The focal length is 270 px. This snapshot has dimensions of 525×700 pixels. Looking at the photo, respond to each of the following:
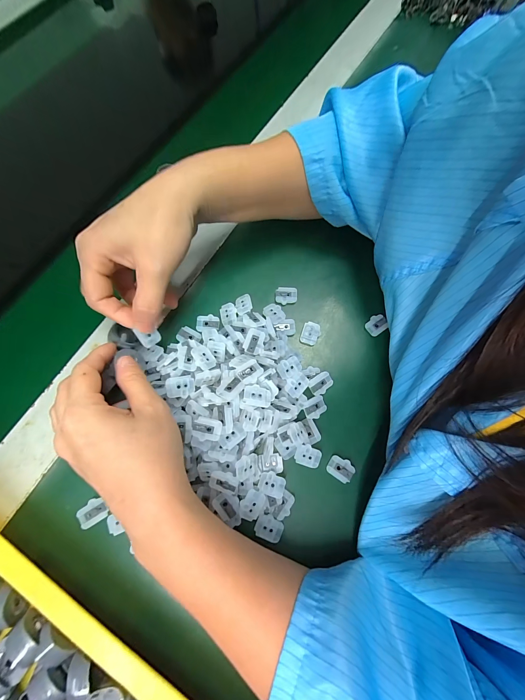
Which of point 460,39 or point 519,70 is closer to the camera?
point 519,70

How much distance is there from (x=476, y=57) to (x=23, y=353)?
1.470 ft

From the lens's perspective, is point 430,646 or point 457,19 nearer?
point 430,646

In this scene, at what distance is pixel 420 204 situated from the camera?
0.648ft

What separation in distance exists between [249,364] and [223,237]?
151 mm

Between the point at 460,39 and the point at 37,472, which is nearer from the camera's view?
the point at 460,39

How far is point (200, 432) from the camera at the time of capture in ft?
0.68

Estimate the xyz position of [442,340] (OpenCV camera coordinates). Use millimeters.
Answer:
(114, -6, 173)

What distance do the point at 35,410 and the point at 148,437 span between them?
14.7cm

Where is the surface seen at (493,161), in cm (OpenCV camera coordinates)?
(13.9, -11.4, 16.5)

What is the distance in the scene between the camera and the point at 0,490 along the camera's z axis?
222 millimetres

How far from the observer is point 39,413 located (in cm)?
24.1

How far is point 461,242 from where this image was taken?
18.8cm

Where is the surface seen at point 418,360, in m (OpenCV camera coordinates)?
(0.106, 0.007, 0.186)

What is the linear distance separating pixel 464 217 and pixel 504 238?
4.7 centimetres

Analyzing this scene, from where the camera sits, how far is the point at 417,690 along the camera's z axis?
0.484 feet

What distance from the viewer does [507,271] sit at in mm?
146

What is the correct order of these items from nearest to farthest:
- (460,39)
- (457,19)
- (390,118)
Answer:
(460,39), (390,118), (457,19)

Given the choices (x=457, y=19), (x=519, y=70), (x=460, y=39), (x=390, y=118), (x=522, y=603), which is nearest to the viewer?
(x=522, y=603)

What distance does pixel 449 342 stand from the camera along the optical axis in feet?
0.55

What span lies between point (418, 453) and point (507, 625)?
0.07 meters

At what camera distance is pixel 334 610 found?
15.9cm

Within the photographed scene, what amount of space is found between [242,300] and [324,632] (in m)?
0.24
